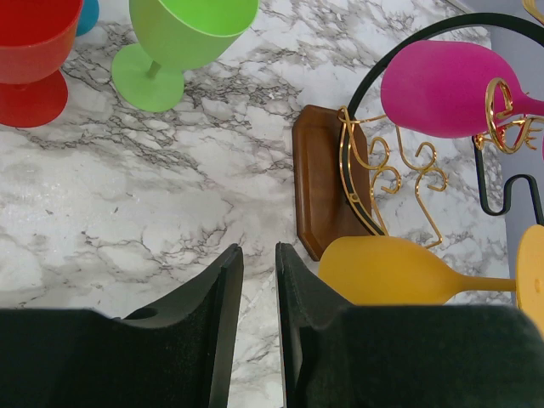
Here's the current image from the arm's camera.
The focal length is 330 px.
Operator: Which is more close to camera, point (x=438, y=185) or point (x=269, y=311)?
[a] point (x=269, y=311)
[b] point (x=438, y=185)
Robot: a
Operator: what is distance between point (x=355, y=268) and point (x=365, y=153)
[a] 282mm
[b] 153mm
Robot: a
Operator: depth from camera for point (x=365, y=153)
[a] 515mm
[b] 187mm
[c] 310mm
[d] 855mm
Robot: a
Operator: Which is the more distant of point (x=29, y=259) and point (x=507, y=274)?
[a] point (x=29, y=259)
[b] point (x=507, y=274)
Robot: b
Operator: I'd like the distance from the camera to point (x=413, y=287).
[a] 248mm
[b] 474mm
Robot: a
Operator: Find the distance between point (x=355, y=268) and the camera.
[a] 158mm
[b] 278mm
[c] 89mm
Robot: b
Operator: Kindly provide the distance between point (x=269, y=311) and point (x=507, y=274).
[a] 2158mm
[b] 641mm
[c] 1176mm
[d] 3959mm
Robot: b
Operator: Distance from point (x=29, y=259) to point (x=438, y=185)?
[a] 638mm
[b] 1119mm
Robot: a
